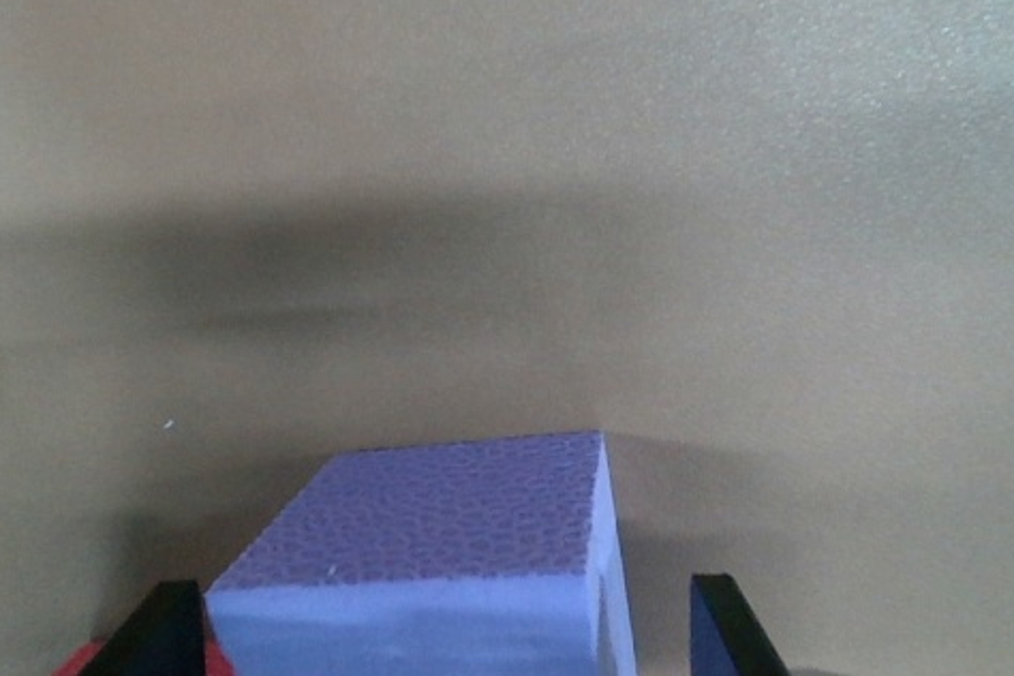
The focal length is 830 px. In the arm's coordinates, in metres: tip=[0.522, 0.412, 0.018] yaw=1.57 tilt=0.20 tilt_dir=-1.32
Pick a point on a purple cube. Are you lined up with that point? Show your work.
Purple cube: at (433, 512)
Where the gripper would land: (446, 591)
Gap right in the image ≈ 0.002 m
Gap up in the image ≈ 0.024 m
Image right, in the arm's axes = (cos(yaw), sin(yaw)) = (cos(1.57), sin(1.57)) = (0.001, 1.000)
Image up, in the arm's axes = (-sin(yaw), cos(yaw)) = (-1.000, 0.001)
Move = gap right × image right + gap up × image up = 0.002 × (0.001, 1.000) + 0.024 × (-1.000, 0.001) = (-0.024, 0.002) m
Target = tip + move = (0.522, 0.412) + (-0.024, 0.002) = (0.498, 0.414) m
Distance to move = √((-0.024)² + 0.002²) = 0.024 m
Lined up (within 0.02 m)? 0.024 ≥ 0.02, so no
